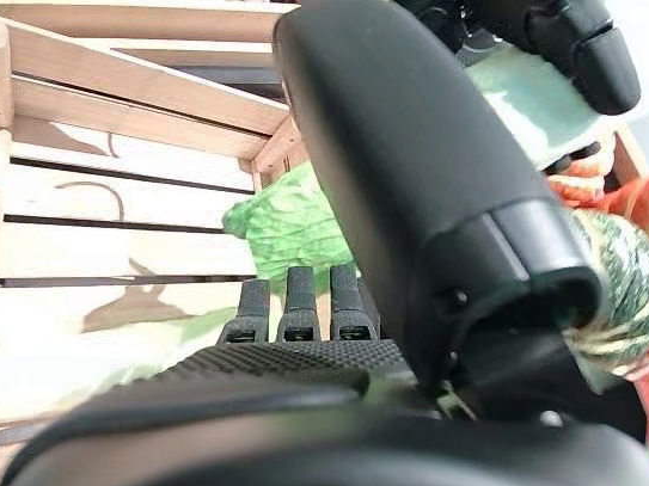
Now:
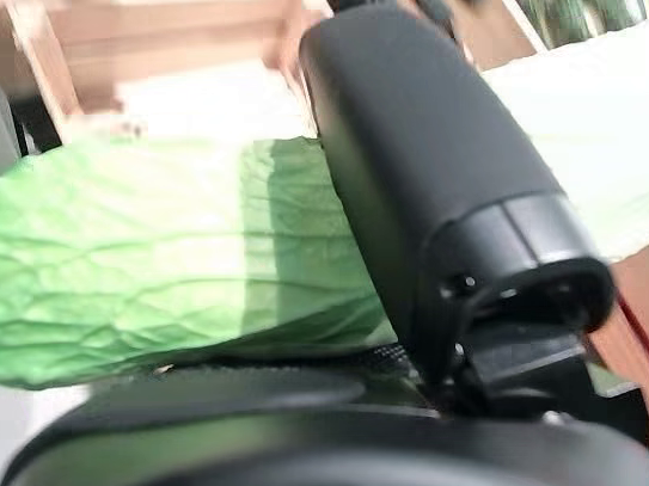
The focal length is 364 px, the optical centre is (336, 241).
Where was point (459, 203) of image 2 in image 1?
moved
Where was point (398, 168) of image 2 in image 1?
moved
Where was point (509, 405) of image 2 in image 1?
on the gripper
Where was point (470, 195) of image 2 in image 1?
moved
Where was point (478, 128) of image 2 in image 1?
moved
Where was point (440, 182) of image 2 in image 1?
moved
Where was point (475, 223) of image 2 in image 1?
moved
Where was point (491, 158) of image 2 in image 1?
moved
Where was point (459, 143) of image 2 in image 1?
moved
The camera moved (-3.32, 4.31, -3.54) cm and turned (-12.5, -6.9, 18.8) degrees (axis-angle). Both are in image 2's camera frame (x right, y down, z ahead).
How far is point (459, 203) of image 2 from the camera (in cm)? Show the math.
In image 1: it moved, so can't triangulate
Estimated depth ~ 5.5 cm
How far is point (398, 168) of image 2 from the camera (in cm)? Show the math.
In image 1: it moved, so can't triangulate
Estimated depth ~ 6.0 cm
